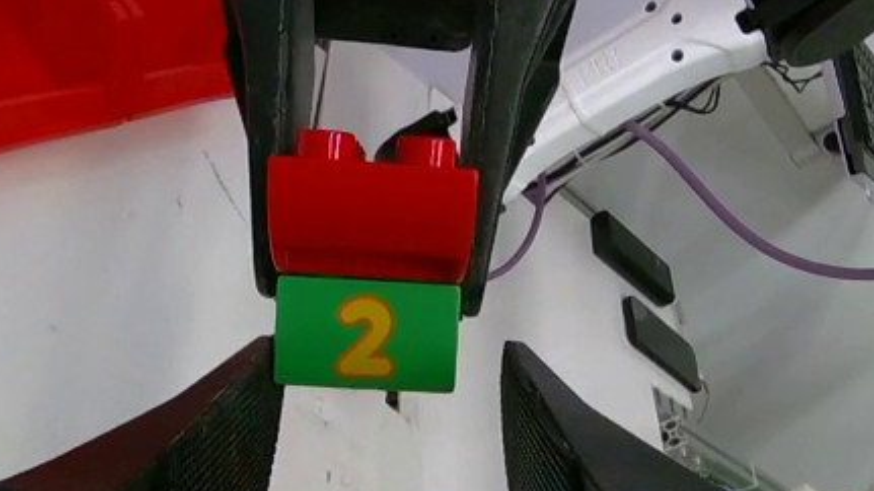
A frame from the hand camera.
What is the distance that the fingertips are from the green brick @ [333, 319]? 0.7 inches.
